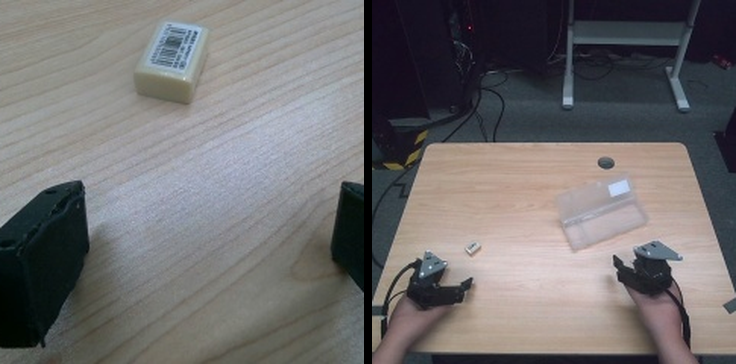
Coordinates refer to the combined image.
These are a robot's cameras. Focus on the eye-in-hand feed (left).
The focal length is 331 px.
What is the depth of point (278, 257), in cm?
10.3
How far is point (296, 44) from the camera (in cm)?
14.9
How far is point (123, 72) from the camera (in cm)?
14.1
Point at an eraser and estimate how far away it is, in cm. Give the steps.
Location: (173, 50)
Endpoints: (161, 99), (178, 22)
Apparent size = √((178 - 161)² + (99 - 22)²) = 79 px
Physical size ≈ 3.3 cm
Distance = focal length · physical size / apparent size = 331 · 3.3 / 79 = 13.8 cm
